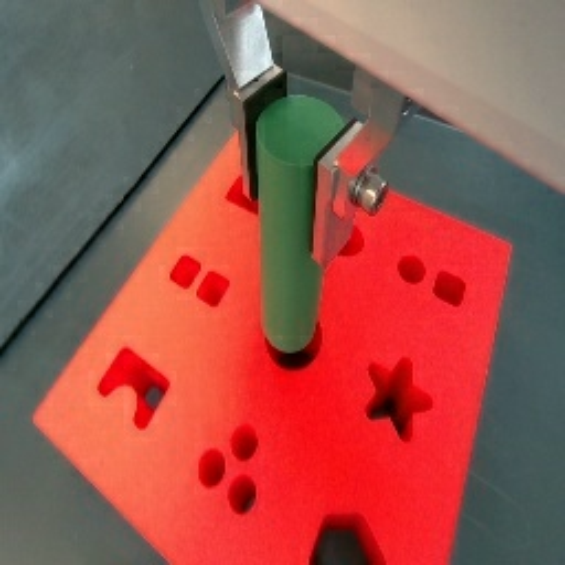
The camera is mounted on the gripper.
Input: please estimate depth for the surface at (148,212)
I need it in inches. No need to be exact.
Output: 13 in
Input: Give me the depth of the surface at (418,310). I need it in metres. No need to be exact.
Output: 0.21 m
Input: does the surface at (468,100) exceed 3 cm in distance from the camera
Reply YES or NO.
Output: YES
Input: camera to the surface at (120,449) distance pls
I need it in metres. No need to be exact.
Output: 0.19 m
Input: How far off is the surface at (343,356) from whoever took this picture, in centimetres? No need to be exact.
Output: 21 cm
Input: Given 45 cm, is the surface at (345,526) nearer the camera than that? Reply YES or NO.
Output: YES
